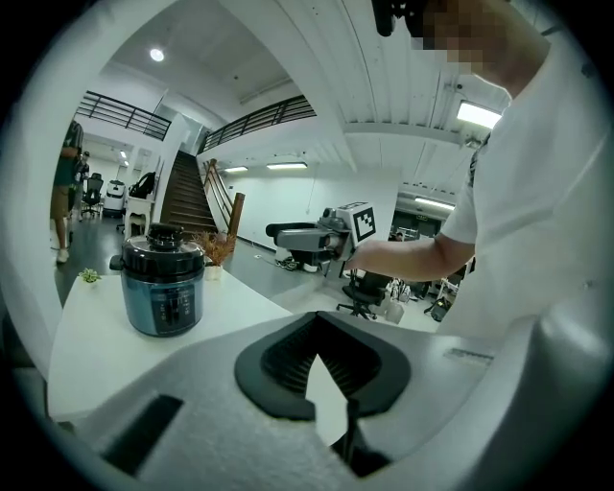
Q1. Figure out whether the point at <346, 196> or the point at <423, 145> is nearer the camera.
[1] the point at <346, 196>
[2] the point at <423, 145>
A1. 2

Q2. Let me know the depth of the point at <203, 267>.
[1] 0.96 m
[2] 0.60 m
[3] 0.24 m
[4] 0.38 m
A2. 4

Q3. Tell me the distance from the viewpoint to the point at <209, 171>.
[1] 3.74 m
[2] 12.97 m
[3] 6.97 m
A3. 1

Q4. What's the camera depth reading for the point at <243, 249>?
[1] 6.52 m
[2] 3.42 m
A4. 2

